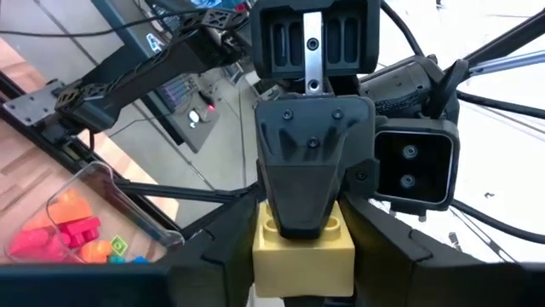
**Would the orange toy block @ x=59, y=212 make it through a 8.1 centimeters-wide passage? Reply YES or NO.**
YES

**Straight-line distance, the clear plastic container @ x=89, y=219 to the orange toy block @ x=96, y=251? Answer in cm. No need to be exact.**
7 centimeters

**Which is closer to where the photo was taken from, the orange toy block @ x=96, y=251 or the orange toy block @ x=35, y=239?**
the orange toy block @ x=35, y=239

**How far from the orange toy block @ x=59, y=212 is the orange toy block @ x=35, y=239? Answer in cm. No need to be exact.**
6 centimeters

